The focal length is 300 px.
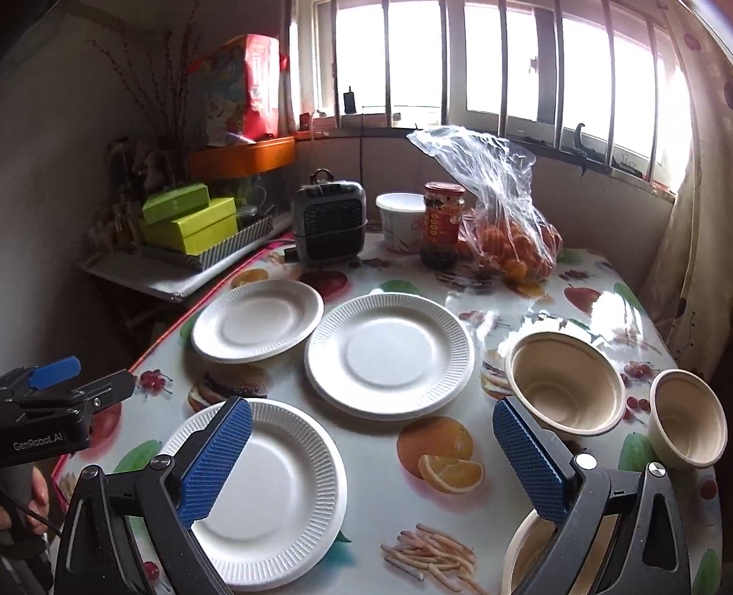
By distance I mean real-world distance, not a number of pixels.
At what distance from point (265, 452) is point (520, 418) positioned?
211 mm

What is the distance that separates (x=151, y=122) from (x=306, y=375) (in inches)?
40.32

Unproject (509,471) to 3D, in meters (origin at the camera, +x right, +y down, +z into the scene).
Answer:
(0.118, 0.141, 0.190)

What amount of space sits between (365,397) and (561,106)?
732mm

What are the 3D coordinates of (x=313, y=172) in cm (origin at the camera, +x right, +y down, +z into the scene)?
(-14.7, -34.8, 75.7)

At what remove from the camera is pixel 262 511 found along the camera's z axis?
17.1 cm

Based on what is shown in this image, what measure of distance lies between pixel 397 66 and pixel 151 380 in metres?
0.805

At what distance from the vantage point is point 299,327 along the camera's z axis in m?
0.342

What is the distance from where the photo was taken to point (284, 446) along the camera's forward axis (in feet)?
0.721

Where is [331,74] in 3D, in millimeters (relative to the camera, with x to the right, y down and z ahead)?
(-103, -650, 673)

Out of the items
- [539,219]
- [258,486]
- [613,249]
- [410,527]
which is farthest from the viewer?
[613,249]

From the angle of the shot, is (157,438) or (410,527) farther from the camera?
(157,438)

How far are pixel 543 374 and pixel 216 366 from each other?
0.361m

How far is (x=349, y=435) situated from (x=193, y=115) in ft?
3.206

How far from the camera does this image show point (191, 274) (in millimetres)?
510

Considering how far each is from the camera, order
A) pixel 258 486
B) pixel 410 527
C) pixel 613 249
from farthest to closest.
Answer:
pixel 613 249 > pixel 258 486 > pixel 410 527

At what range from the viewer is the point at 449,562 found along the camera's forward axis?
0.134 m

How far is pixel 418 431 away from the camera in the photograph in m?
0.233

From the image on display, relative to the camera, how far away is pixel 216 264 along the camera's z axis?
1.772ft

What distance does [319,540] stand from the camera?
146mm

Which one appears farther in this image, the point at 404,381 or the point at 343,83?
the point at 343,83

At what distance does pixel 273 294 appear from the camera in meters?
0.412

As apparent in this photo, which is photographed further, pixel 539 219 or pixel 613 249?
pixel 613 249
